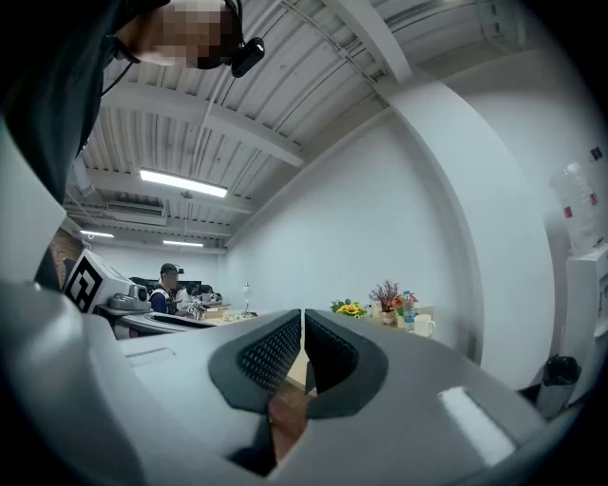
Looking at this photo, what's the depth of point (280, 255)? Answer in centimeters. 229.6 cm
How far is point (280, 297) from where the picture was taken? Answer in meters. 2.206 m
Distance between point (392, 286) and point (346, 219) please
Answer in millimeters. 793 mm
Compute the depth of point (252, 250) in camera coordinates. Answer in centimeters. 310.3 cm
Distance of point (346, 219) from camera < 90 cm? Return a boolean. false
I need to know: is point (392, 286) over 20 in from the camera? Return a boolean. true
